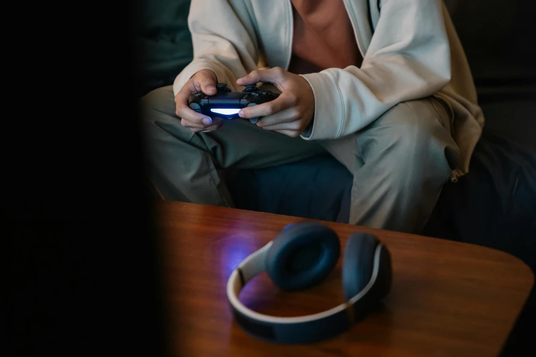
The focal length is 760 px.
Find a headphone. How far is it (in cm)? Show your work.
Pixel: (309, 270)
Edge pixels: (231, 303), (389, 259)
Apparent span = √((389 − 231)² + (303 − 259)²) = 164 px
True span ≈ 19.0 cm
Depth = focal length × true span ÷ apparent span = 760 × 19.0 ÷ 164 = 88.0 cm
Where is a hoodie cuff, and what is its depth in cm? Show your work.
Pixel: (324, 107)
Edge pixels: (324, 70), (325, 139)
Apparent span = √((325 − 324)² + (139 − 70)²) = 69 px
True span ≈ 11.4 cm
Depth = focal length × true span ÷ apparent span = 760 × 11.4 ÷ 69 = 125.6 cm
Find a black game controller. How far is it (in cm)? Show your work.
Pixel: (229, 101)
Edge pixels: (188, 105), (278, 96)
Apparent span = √((278 − 188)² + (105 − 96)²) = 90 px
True span ≈ 14.0 cm
Depth = focal length × true span ÷ apparent span = 760 × 14.0 ÷ 90 = 118.2 cm
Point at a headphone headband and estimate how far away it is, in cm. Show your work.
Pixel: (295, 323)
Edge pixels: (229, 301), (359, 312)
Apparent span = √((359 − 229)² + (312 − 301)²) = 130 px
True span ≈ 14.3 cm
Depth = focal length × true span ÷ apparent span = 760 × 14.3 ÷ 130 = 83.6 cm
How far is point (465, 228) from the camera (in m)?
1.371
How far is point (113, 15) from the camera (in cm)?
56.4
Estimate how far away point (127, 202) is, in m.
0.595
